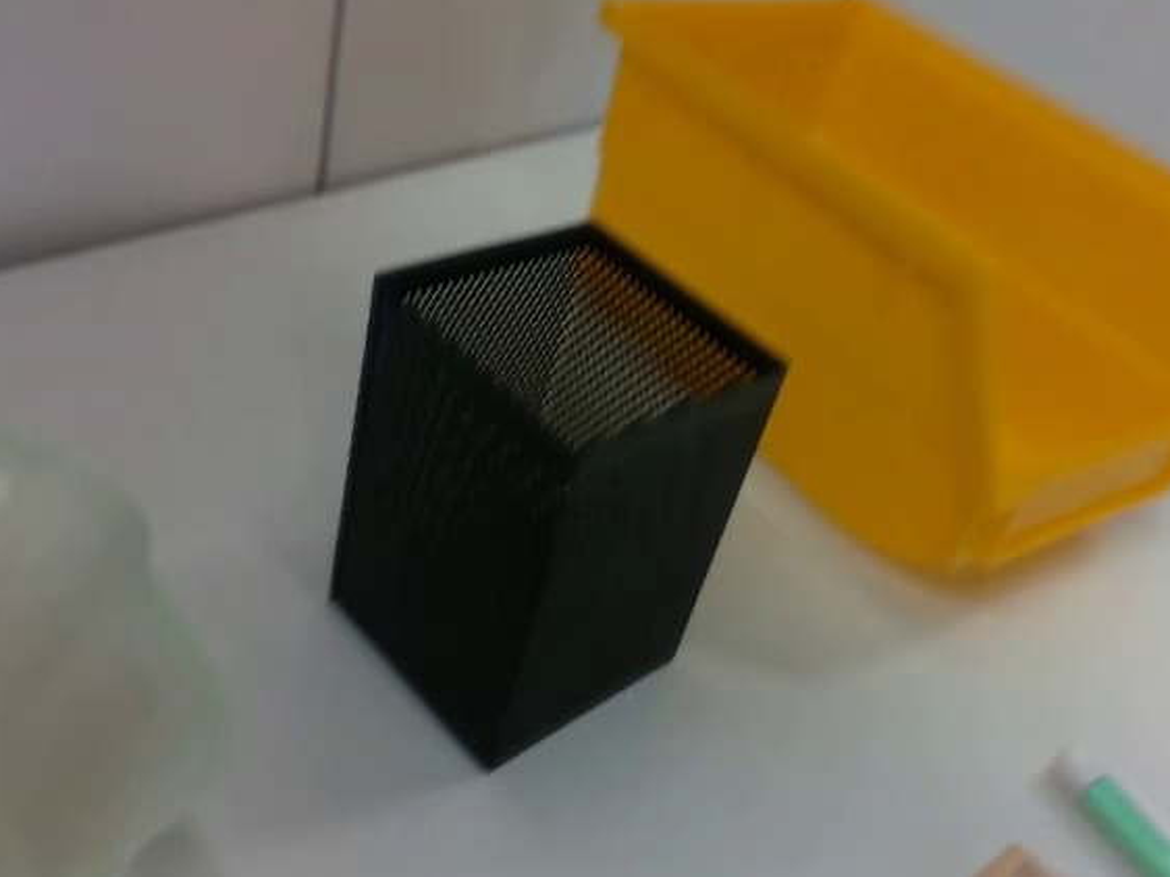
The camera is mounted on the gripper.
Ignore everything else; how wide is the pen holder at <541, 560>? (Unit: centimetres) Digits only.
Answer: 9.8
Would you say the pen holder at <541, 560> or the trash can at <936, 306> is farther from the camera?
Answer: trash can
